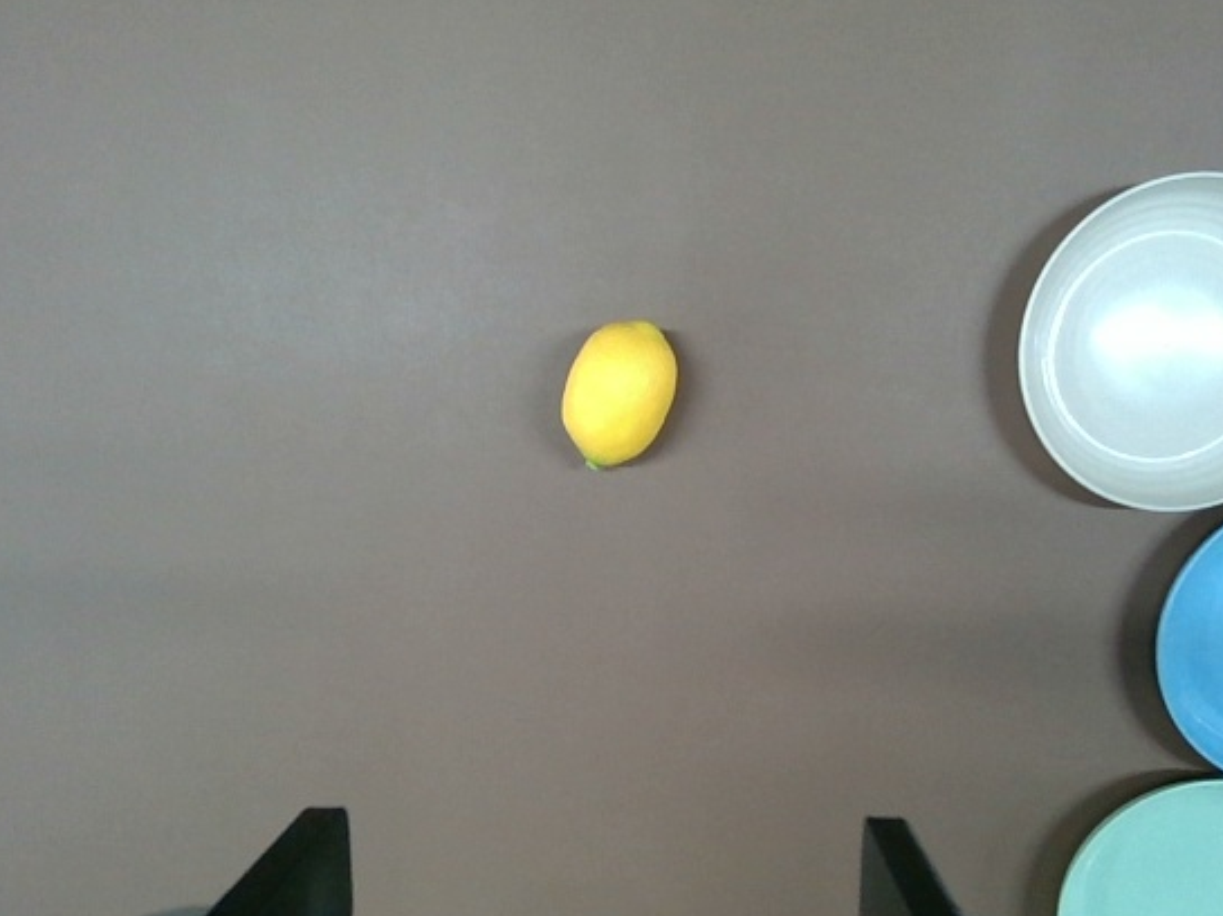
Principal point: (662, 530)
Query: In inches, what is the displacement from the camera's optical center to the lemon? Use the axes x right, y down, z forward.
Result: (-1.0, -2.9, 19.3)
